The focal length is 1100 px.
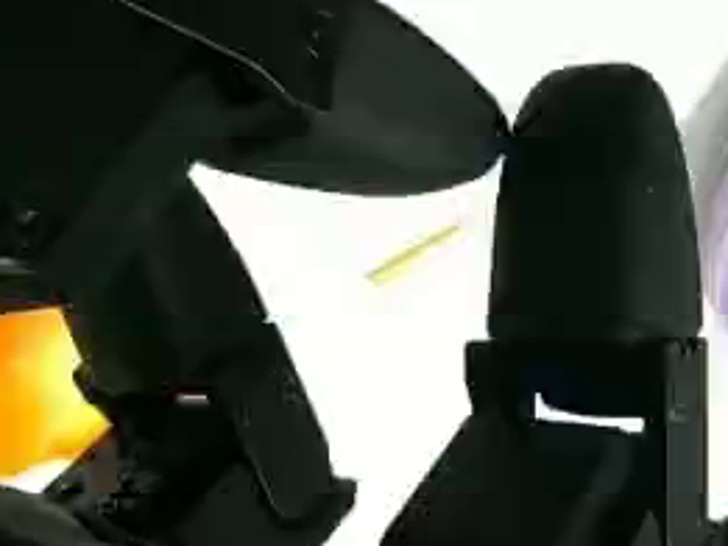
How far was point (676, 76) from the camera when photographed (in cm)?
30.1

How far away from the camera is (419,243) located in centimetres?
30.8

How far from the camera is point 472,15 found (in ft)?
0.87

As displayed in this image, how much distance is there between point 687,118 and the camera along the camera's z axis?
0.31 m
